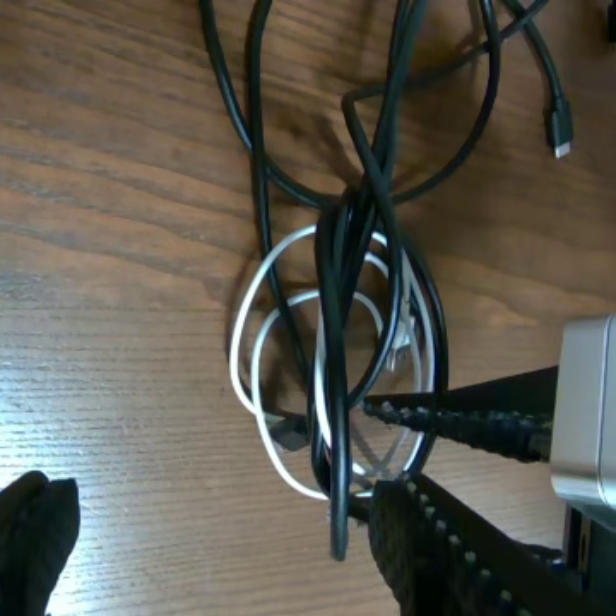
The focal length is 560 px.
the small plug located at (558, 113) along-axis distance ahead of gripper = 8.7in
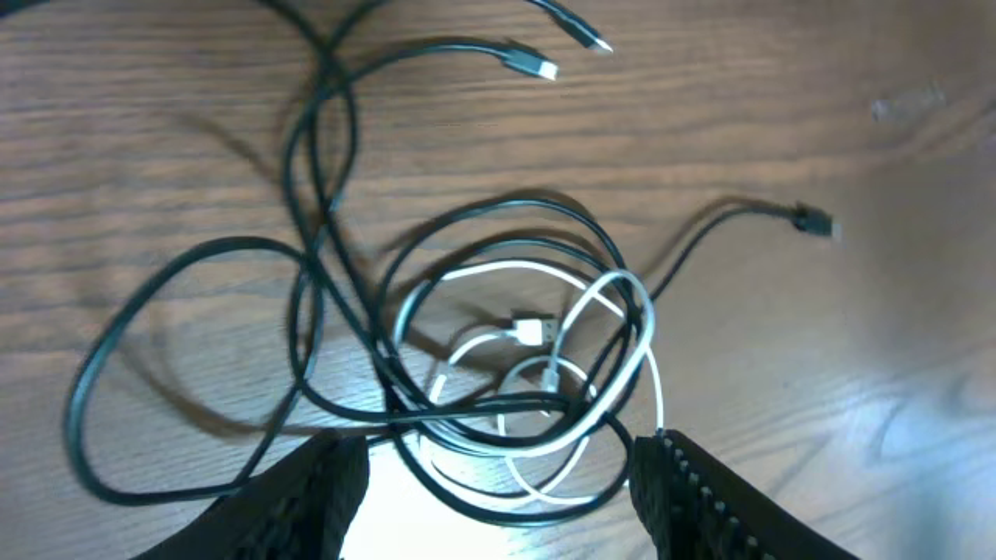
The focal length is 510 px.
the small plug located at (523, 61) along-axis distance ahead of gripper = 8.4in
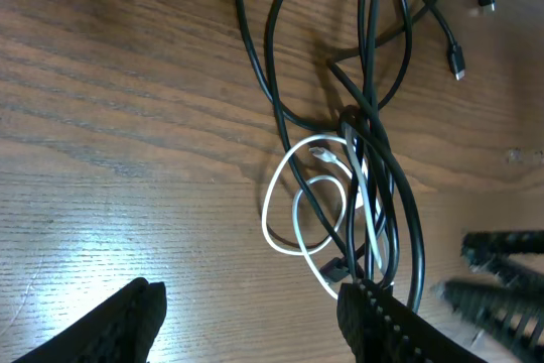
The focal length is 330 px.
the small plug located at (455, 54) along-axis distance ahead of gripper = 8.9in
